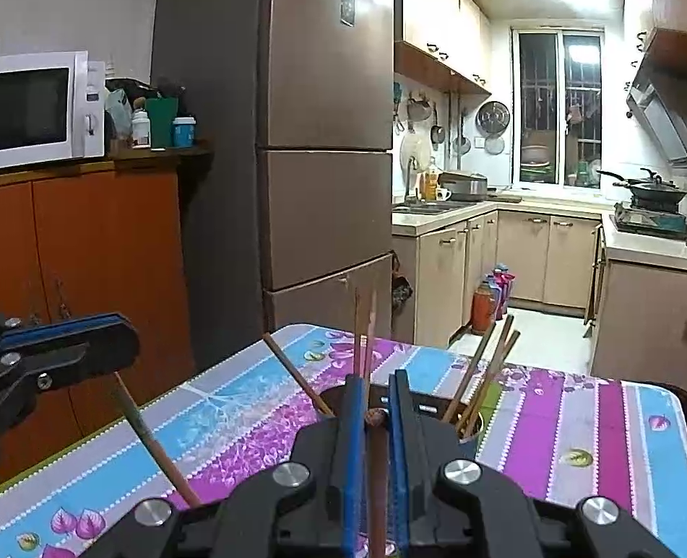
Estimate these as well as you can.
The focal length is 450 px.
the spot at pixel (585, 430) depth estimate ... 0.51 meters
estimated depth of the orange cabinet @ (35, 253) ... 0.77 meters
distance to the spot at pixel (630, 360) minus distance to the spot at pixel (212, 324) ... 0.21 meters
the spot at pixel (154, 299) z-depth ... 1.07 meters
more remote of the spot at pixel (65, 364) and the spot at pixel (332, 240) ... the spot at pixel (332, 240)
